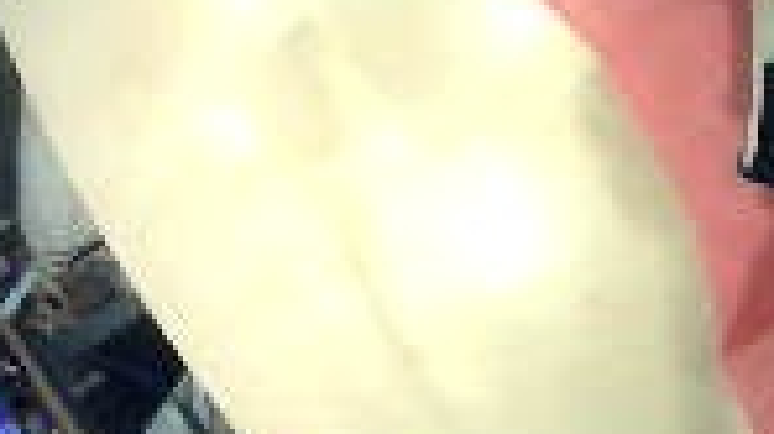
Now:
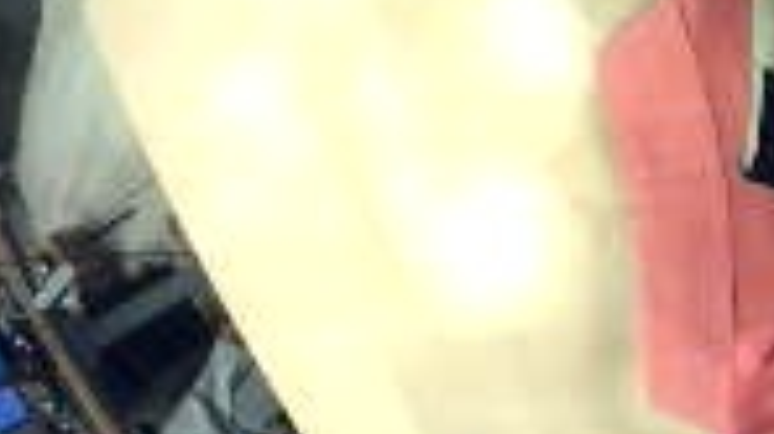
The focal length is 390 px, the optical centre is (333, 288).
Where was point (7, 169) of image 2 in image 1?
[13, 220]
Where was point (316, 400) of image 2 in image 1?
[176, 298]
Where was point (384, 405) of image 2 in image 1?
[224, 265]
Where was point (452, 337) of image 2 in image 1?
[241, 93]
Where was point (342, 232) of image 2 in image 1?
[128, 34]
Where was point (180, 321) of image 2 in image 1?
hidden
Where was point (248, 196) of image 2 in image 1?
[72, 57]
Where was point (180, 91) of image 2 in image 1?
out of view
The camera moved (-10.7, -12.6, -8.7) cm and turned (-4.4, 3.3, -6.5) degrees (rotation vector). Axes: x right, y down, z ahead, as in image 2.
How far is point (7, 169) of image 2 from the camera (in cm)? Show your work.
Same point in image 1: (13, 220)
Lens distortion: too large to triangulate
Depth by eye ≈ 308.9 cm
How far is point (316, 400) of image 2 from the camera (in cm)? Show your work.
Same point in image 1: (176, 298)
Lens distortion: small
Without the rotation = (176, 298) rotated by (4.4, -3.3, 6.5) degrees = (150, 248)
Parallax in x = 150 - 316 = -166 px
Pixels from centre = 150 - 333 = -183 px
Depth = (focal length * move right - pixels from centre * move ahead) / parallax = (390 * (-10.7) - (-183) * (-8.7)) / (-166) = (-4173 - 1592.1) / (-166) = -5765.1 / (-166) = 34.7 cm
